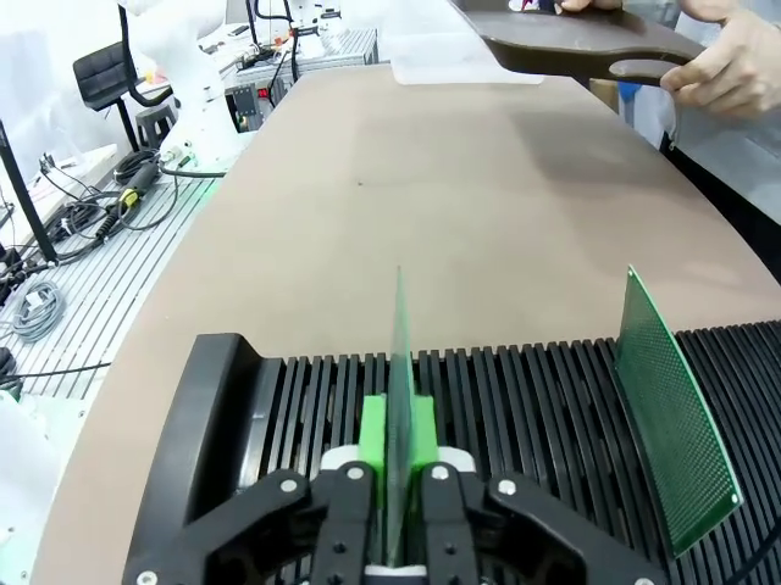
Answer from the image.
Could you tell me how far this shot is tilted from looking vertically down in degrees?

48 deg.

